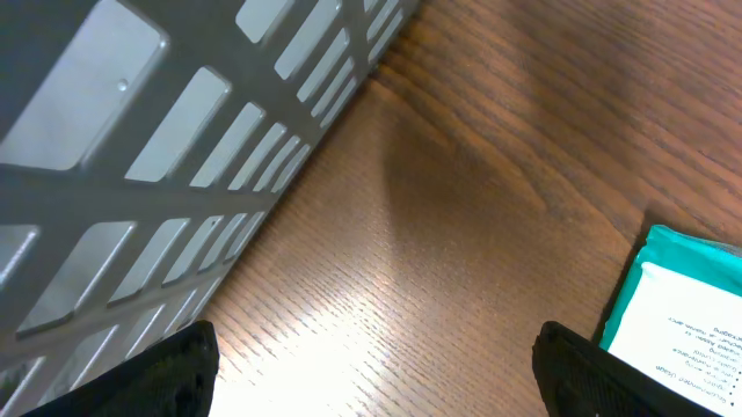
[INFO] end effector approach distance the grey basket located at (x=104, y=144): 0.6 cm
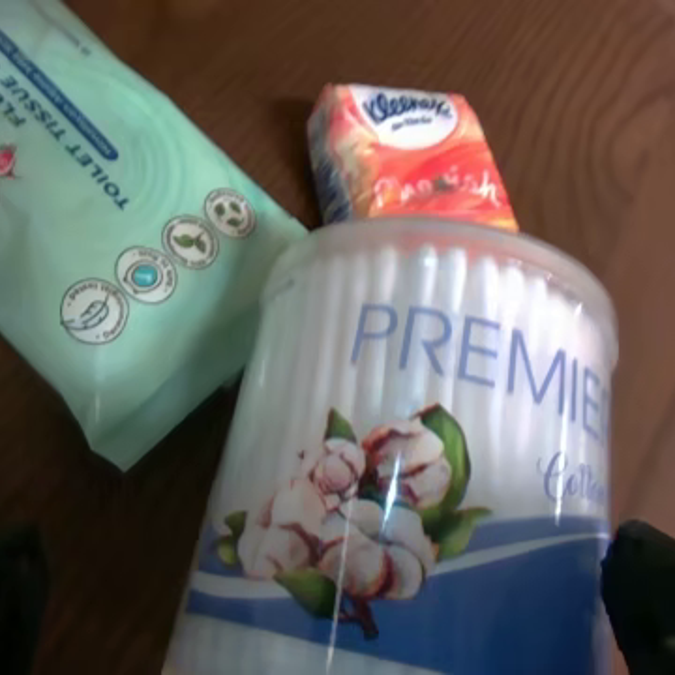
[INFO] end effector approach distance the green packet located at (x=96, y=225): 6.3 cm
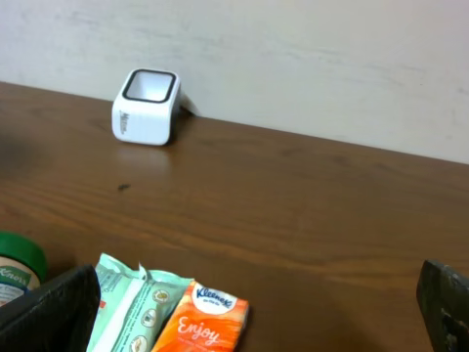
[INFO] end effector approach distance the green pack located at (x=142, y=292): 10.8 cm
